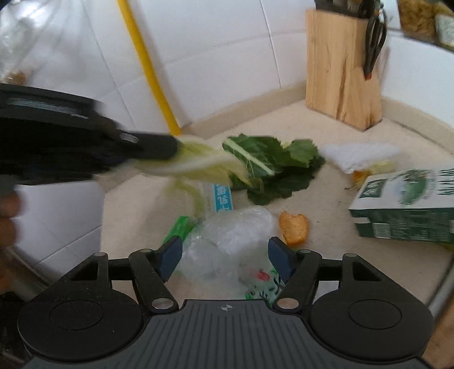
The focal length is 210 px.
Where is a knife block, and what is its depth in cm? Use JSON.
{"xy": [340, 71], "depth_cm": 27.1}
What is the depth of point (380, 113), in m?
0.299
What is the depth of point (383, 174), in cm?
16.3
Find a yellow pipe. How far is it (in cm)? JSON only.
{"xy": [149, 68], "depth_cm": 29.8}
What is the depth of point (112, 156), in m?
0.105
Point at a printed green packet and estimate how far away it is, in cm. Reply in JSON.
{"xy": [264, 283], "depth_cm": 17.2}
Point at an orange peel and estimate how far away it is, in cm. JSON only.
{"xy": [293, 228], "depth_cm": 19.4}
